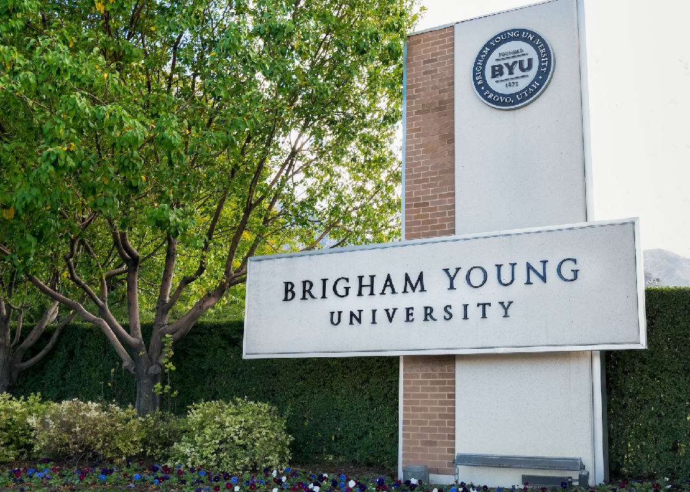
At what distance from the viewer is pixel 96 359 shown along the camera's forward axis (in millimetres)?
11352

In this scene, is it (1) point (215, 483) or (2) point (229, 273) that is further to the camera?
(2) point (229, 273)

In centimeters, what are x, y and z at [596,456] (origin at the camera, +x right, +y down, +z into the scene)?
(252, 211, 615)

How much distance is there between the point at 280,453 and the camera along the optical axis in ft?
25.8

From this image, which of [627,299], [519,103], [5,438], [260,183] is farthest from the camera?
[260,183]

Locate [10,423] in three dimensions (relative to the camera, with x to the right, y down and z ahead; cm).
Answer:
(-466, 248, 855)

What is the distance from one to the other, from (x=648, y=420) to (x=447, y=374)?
2251 millimetres

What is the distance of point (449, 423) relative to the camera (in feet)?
22.6

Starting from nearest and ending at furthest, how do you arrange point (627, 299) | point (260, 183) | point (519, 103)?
point (627, 299) < point (519, 103) < point (260, 183)

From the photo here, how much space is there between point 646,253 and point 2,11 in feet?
140

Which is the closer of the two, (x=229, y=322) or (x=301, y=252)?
(x=301, y=252)

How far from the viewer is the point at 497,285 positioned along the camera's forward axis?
664 cm

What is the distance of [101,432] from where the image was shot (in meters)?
7.91

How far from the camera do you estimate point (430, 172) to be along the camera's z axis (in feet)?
24.7

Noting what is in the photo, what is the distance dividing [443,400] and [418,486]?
0.97 m

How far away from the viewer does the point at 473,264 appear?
6.80m

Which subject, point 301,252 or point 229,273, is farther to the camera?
point 229,273

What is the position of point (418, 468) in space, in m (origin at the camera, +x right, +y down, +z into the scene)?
(0.81, 2.46, 6.80)

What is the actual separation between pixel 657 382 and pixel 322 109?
6.10 meters

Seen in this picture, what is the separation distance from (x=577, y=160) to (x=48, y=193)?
236 inches

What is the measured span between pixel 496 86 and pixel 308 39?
3244 mm

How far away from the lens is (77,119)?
23.0ft

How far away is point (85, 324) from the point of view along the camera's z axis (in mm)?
11898
